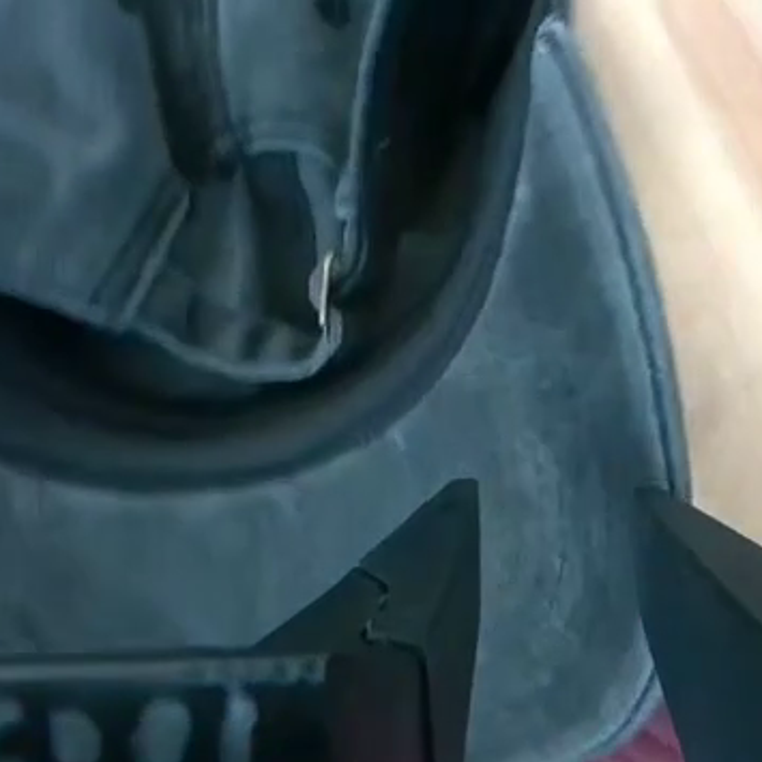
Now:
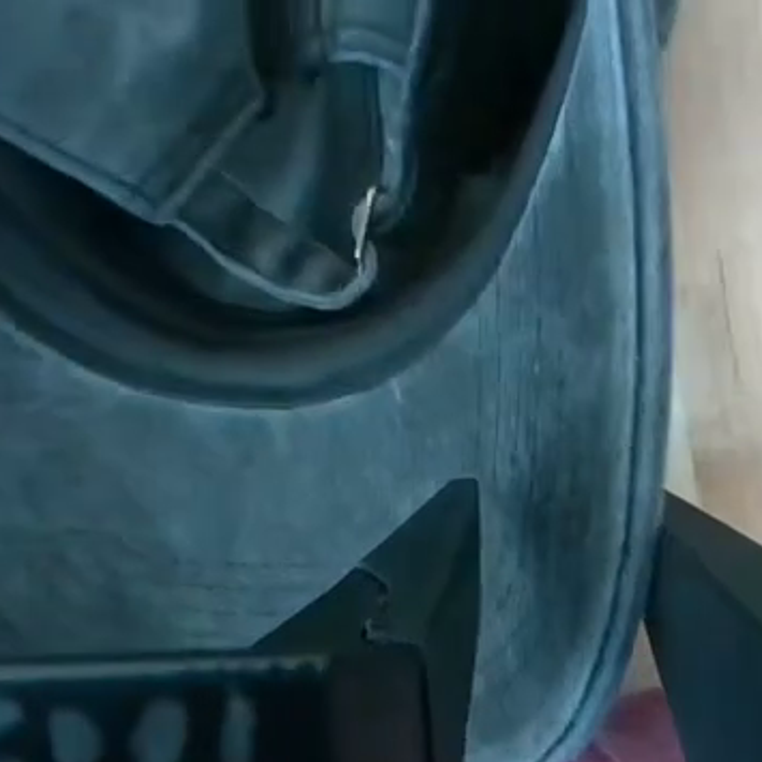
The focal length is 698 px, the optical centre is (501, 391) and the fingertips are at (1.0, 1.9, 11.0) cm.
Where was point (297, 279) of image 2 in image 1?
[262, 356]
